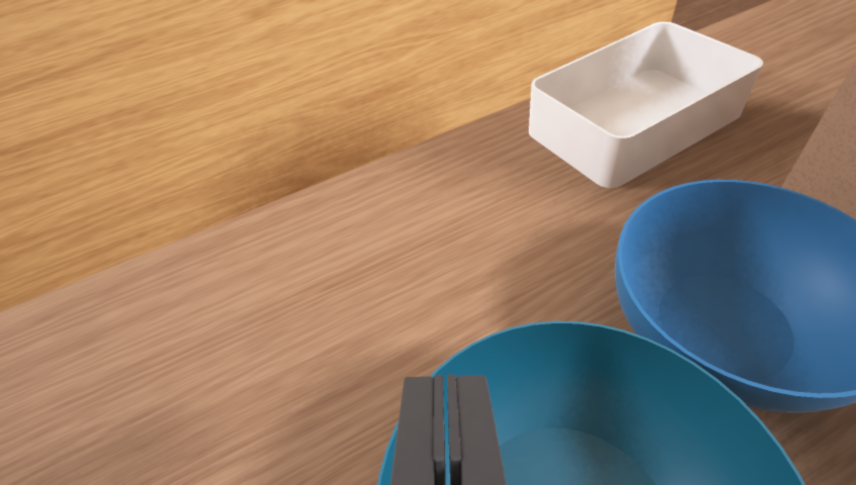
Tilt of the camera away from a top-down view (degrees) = 42
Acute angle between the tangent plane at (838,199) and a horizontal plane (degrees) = 90
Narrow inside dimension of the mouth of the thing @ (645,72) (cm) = 9
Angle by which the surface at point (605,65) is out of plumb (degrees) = 0
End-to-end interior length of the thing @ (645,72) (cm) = 14
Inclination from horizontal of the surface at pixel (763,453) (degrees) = 85
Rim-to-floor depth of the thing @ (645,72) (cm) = 4
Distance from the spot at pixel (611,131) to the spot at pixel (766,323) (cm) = 17
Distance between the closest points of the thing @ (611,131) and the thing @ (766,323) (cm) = 5
